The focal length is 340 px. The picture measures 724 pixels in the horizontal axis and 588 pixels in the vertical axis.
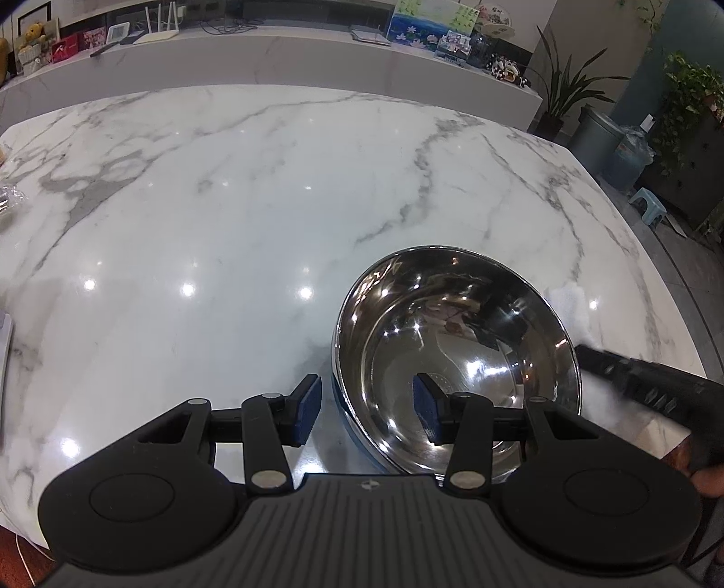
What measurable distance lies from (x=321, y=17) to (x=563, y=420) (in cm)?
164.5

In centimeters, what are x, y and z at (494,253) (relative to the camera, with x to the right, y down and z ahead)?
(11.2, -4.3, 28.5)

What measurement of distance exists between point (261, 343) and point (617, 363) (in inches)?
9.65

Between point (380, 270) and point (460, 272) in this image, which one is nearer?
point (380, 270)

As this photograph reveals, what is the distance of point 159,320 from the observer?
181 mm

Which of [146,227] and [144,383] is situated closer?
[144,383]

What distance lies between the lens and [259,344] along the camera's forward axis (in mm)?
189

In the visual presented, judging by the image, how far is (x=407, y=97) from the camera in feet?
3.980

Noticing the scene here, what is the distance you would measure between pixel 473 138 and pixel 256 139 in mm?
300

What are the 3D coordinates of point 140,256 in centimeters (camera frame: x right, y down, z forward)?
(-16.4, -3.2, 20.2)

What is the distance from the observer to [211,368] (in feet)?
0.569

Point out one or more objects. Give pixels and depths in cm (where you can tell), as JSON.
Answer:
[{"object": "long white counter", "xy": [271, 49], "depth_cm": 97.2}, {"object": "steel bowl", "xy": [457, 348], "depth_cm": 17.6}, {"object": "clear wrapper", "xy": [7, 199]}, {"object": "marble table", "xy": [253, 203], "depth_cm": 25.4}, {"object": "bin", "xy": [597, 140], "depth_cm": 123.6}]

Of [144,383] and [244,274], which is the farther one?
[244,274]

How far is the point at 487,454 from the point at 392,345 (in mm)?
100

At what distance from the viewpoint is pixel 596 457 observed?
0.054 meters

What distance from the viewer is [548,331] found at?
0.557 feet

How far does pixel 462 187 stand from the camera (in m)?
0.337

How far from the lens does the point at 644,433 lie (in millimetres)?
200
